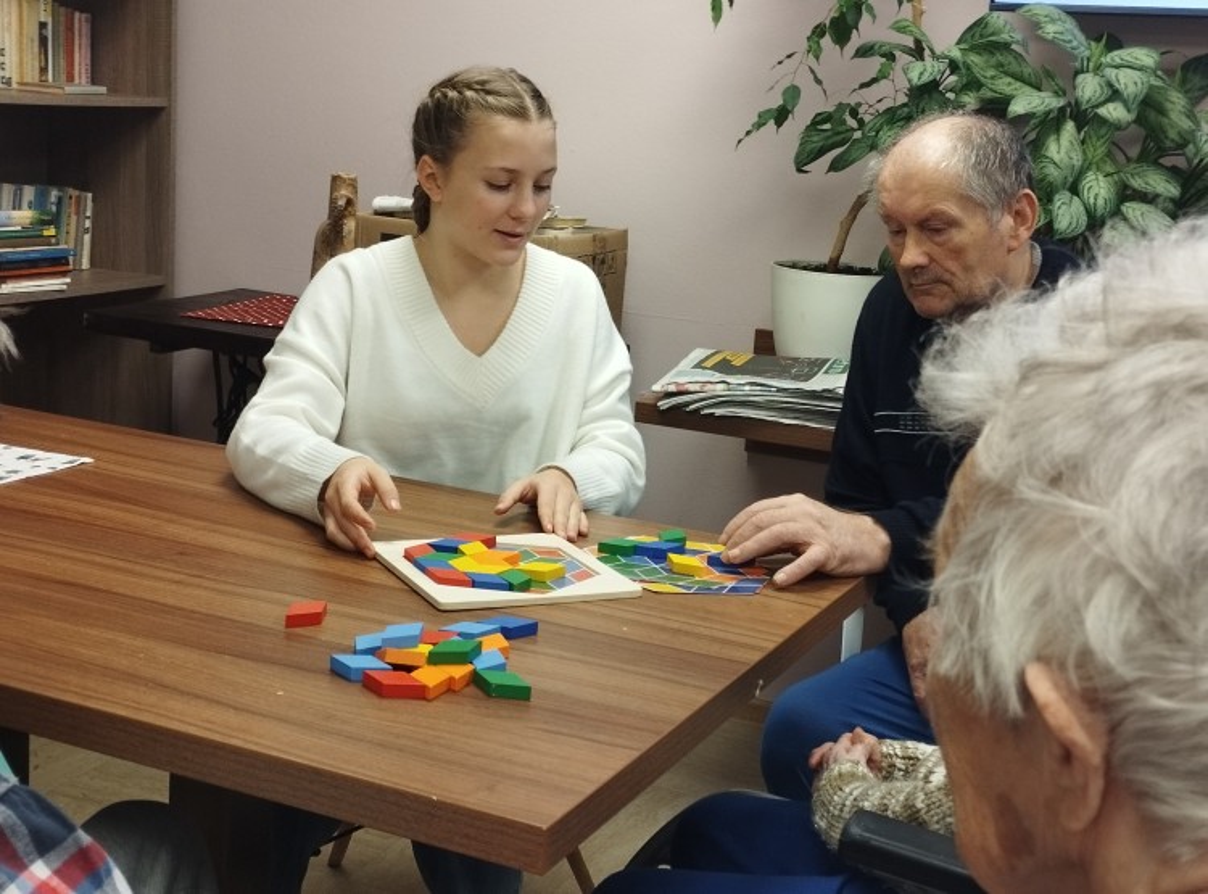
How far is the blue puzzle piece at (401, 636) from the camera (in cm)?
147.3
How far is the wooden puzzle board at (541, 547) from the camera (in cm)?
169.9
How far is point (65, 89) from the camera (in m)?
3.846
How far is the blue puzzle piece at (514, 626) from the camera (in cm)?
154.3
